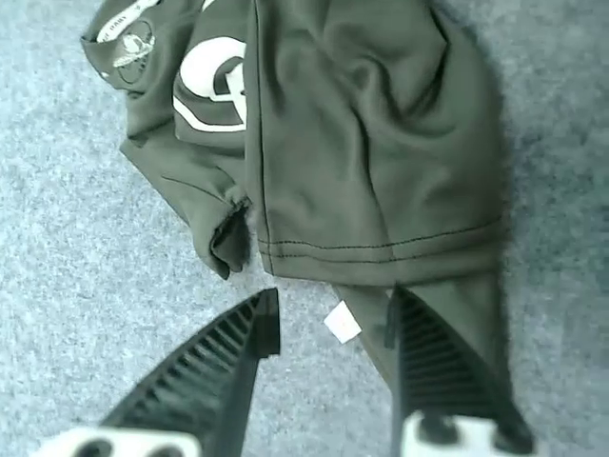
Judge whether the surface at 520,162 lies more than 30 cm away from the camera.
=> No
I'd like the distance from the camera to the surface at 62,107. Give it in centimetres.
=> Looks like 28 cm.
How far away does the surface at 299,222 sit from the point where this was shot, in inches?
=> It's 8 in away.
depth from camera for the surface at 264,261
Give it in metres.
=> Around 0.21 m.
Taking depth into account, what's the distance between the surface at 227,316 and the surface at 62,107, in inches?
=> It comes to 9 in.
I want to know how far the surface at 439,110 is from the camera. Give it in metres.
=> 0.17 m or so.
